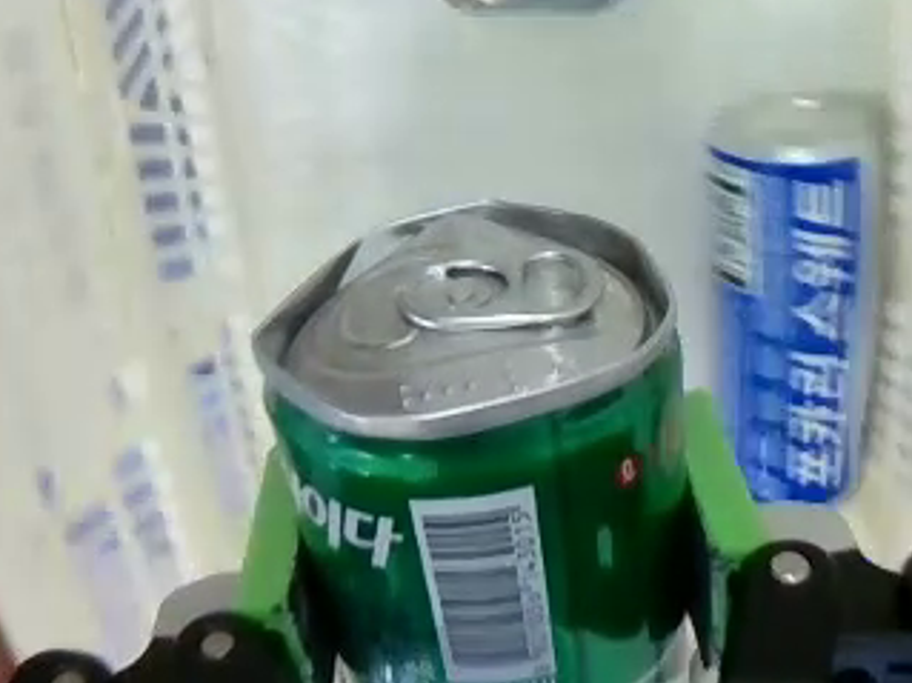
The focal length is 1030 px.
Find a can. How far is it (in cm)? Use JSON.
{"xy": [476, 375], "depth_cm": 11.0}
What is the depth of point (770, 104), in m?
0.33
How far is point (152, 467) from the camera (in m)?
0.30
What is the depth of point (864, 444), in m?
0.34
